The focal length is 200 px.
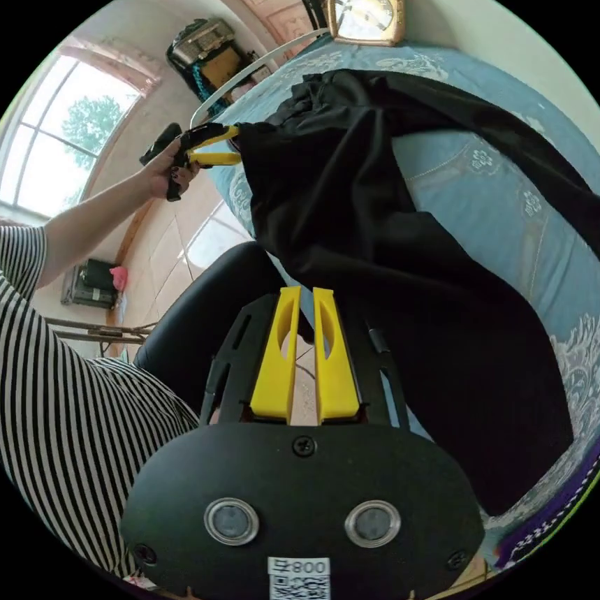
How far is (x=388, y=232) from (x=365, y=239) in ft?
0.100

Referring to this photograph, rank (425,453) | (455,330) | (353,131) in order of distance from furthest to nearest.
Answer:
(353,131), (455,330), (425,453)

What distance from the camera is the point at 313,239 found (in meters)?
0.264

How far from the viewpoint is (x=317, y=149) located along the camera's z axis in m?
0.276

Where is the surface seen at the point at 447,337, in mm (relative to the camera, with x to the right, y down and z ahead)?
(162, 42, 177)

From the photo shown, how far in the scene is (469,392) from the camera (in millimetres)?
151

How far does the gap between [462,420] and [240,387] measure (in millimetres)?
240

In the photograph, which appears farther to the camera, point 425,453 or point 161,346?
point 161,346

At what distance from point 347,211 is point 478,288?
19.8cm

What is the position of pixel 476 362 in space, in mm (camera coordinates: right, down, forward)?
(193, 70, 155)

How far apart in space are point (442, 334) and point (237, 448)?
0.221 metres

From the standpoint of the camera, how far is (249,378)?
0.069m

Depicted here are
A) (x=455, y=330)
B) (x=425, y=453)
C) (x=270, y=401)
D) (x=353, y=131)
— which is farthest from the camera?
(x=353, y=131)

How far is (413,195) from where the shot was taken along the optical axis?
0.225 m

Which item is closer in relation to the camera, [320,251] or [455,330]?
[455,330]

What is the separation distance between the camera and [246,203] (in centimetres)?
36.9

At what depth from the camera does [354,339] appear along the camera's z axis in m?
0.084

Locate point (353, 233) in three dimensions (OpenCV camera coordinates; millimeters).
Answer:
(71, -89, 248)

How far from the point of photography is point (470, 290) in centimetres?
17.2

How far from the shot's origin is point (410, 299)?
201mm

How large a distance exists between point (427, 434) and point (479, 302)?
160 millimetres

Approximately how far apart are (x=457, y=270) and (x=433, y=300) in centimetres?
4.7

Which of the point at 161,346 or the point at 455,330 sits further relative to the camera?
the point at 161,346
